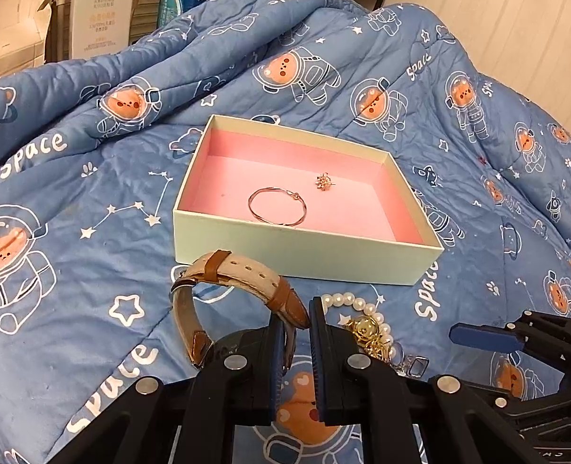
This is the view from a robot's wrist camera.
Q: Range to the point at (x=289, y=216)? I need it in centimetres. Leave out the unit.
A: 26.1
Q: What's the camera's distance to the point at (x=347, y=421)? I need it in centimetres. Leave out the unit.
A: 6.5
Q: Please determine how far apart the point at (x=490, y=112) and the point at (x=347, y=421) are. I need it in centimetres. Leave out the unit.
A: 59.6
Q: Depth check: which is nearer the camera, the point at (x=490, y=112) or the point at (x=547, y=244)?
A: point at (x=547, y=244)
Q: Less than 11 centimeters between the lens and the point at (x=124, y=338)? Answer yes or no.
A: no
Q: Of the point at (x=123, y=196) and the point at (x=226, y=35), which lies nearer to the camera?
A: point at (x=123, y=196)
